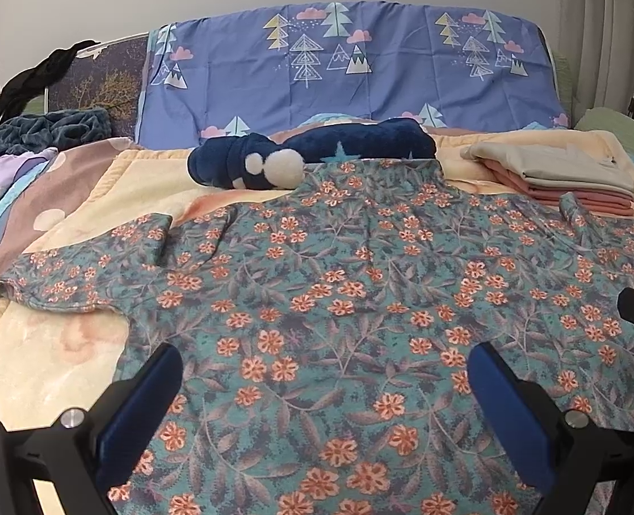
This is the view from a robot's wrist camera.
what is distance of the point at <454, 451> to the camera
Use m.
0.169 metres
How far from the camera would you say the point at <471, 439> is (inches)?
6.8 inches
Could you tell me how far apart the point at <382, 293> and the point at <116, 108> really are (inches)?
46.3 inches
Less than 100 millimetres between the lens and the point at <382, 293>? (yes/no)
no
